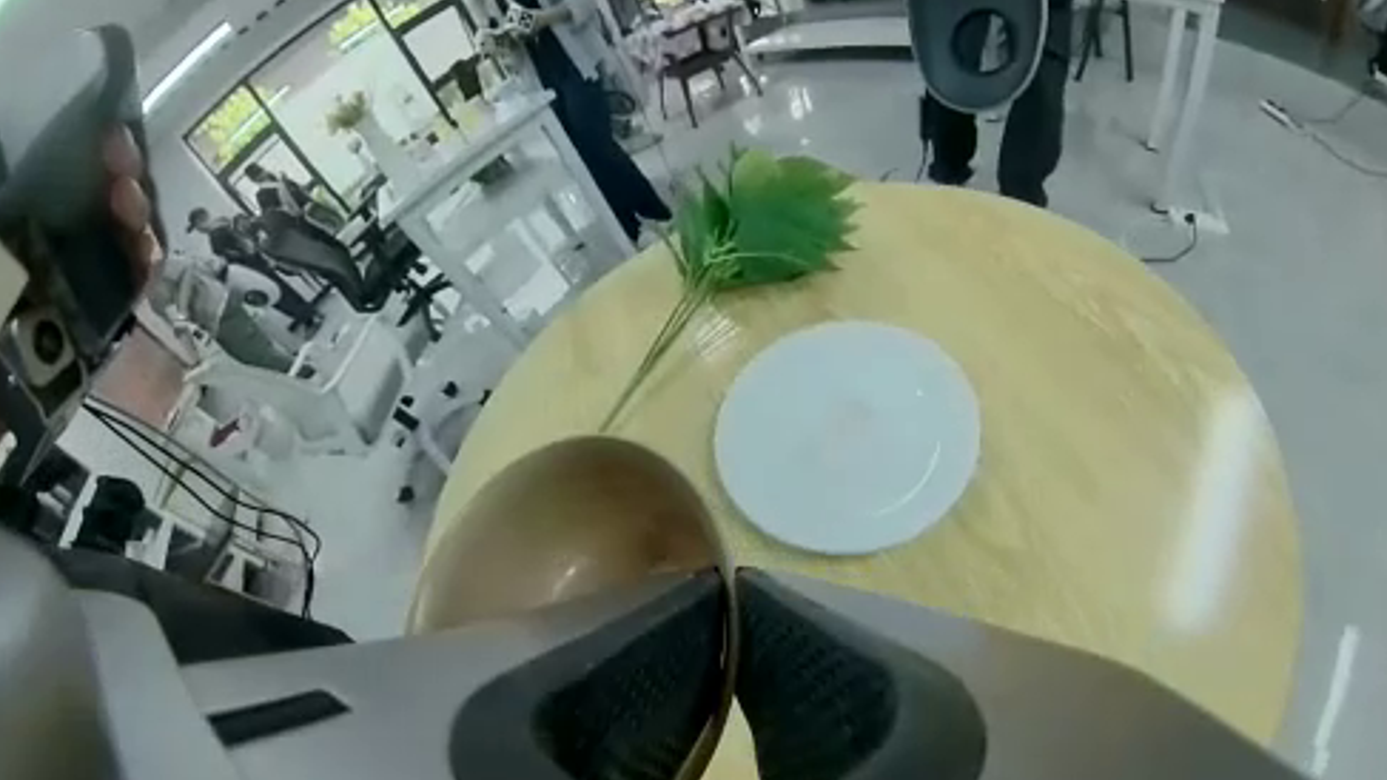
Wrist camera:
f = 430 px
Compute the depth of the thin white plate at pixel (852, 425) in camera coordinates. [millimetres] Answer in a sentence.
I'd estimate 236 millimeters.
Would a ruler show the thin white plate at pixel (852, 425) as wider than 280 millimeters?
no
